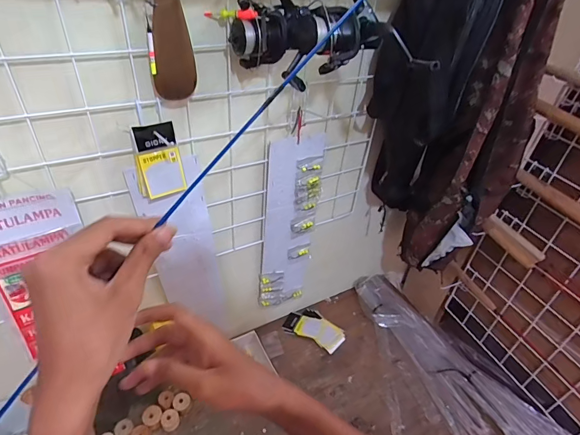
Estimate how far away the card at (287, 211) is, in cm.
71.1
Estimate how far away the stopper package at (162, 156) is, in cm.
48.5
